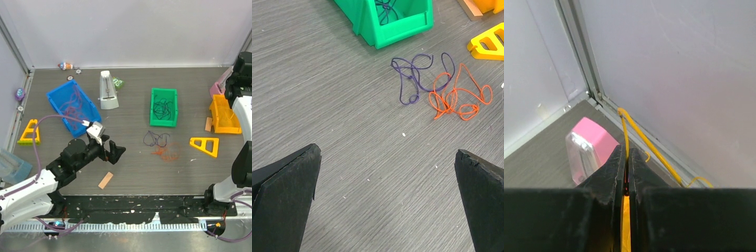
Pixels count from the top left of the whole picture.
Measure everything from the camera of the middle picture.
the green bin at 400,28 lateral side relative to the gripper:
Right.
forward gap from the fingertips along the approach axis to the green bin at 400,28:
26 centimetres.
